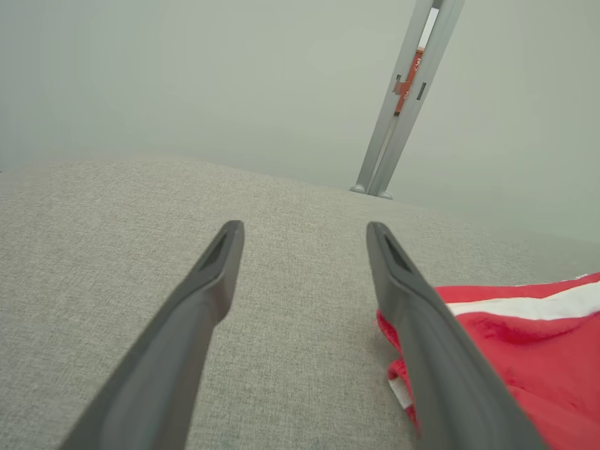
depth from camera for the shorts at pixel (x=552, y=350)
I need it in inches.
9.6 inches.
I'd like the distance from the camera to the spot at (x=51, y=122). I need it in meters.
That's 0.696 meters.
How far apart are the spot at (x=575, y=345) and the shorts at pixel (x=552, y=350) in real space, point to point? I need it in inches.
~1.0 inches
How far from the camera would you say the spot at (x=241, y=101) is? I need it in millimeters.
That's 656 millimeters.
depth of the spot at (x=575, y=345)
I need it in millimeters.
Somewhere near 251 millimeters.
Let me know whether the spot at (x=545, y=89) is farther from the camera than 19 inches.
yes
